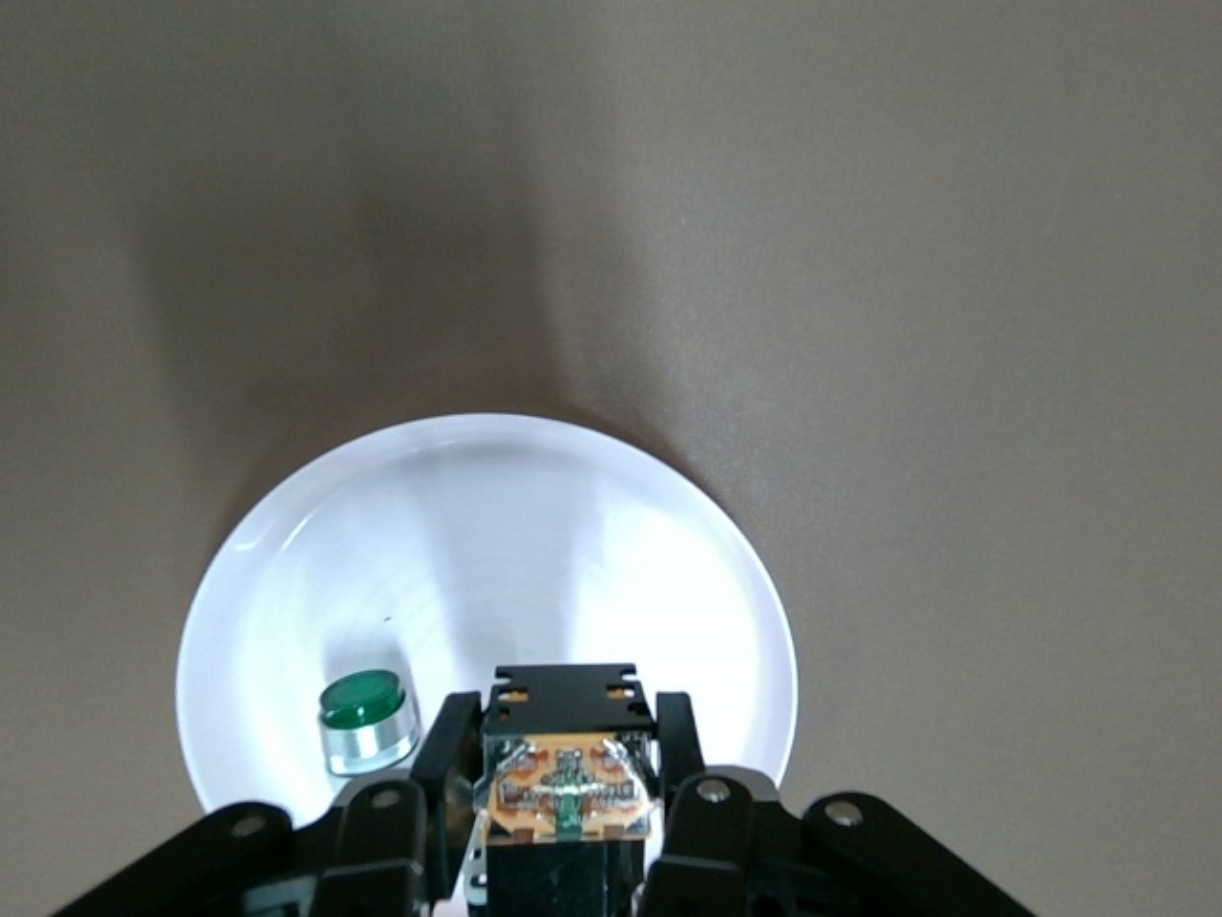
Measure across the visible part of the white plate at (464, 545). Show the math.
True span ≈ 17.1 cm
Opposite edges: (184, 637), (769, 584)
Span in pixels = √((769 - 184)² + (637 - 584)²) = 587 px
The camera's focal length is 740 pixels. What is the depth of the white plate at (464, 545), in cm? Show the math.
Depth = focal length · true span / span in pixels = 740 · 17.1 / 587 = 21.6 cm
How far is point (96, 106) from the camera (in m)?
0.193
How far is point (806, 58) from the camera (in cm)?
20.2
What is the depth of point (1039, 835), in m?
0.264
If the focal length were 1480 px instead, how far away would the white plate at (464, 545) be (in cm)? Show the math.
Depth = focal length · true span / span in pixels = 1480 · 17.1 / 587 = 43.1 cm
